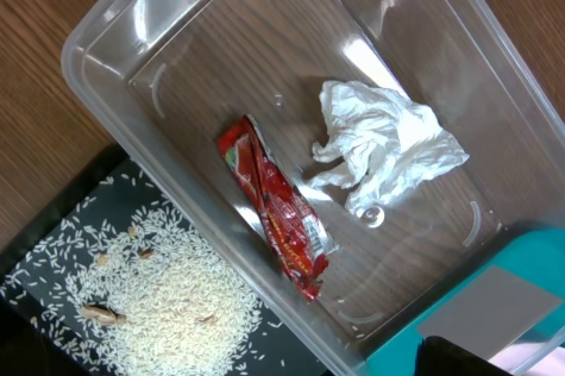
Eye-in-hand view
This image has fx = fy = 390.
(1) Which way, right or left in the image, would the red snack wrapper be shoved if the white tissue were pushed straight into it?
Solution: left
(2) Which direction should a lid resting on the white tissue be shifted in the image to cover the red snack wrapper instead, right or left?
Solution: left
